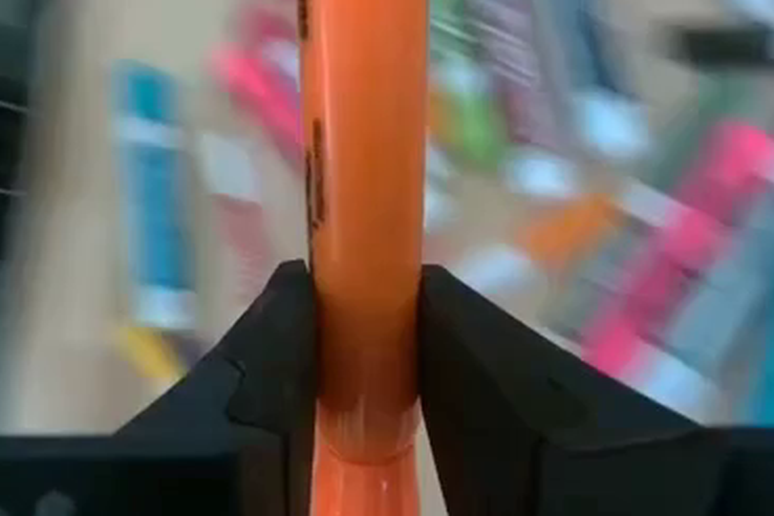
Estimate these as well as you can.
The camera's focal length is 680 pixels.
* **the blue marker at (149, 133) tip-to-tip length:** 125 mm
